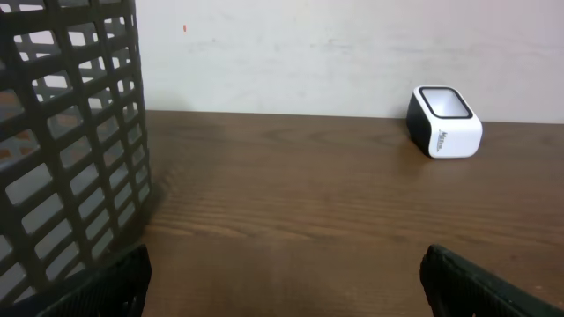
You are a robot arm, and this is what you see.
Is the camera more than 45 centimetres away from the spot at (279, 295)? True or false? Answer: False.
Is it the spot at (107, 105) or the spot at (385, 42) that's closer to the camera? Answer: The spot at (107, 105).
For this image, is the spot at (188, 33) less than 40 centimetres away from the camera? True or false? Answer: False.
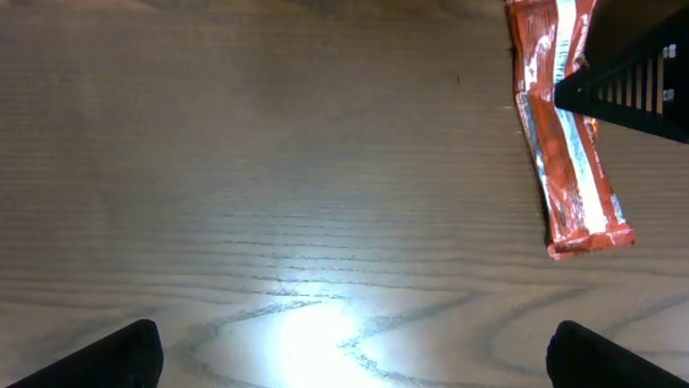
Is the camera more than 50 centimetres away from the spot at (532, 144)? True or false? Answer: False.
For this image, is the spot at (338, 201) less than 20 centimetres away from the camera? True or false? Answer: False.
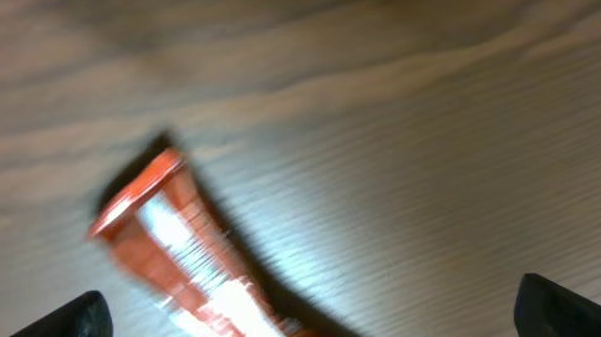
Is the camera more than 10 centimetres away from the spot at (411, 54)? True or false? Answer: True.
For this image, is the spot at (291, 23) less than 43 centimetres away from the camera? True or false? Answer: True.
